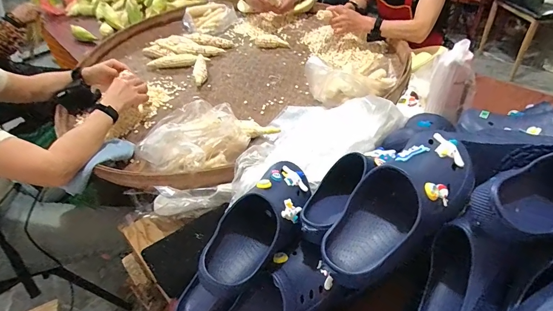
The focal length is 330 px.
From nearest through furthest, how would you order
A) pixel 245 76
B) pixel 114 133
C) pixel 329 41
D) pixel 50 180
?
1. pixel 50 180
2. pixel 114 133
3. pixel 245 76
4. pixel 329 41

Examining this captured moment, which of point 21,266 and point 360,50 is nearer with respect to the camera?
point 21,266

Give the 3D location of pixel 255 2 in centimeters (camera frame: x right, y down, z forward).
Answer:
(-9.0, -66.7, 145.6)

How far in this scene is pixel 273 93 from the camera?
1.13 meters

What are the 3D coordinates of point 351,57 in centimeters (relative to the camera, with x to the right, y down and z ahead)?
(28.4, -37.3, 126.7)

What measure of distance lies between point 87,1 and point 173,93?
1552 mm

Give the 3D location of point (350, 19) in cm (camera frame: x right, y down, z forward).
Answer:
(27.4, -50.5, 123.6)

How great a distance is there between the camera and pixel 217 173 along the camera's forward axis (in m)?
0.77

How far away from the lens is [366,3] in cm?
143.9

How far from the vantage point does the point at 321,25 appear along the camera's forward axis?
1477 mm

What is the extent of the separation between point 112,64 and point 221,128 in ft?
1.81

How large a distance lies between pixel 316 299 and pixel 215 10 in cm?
146.4

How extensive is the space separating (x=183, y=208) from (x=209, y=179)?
89 mm

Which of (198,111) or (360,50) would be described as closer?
(198,111)

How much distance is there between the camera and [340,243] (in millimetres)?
488

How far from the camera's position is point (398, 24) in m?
1.19

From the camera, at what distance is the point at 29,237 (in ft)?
3.00

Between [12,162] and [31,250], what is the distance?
0.893 ft

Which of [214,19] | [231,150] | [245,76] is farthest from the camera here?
[214,19]

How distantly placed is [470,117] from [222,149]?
0.57 m

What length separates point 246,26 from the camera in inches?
61.29

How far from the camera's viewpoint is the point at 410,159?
1.615ft

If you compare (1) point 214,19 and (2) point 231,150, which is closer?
(2) point 231,150
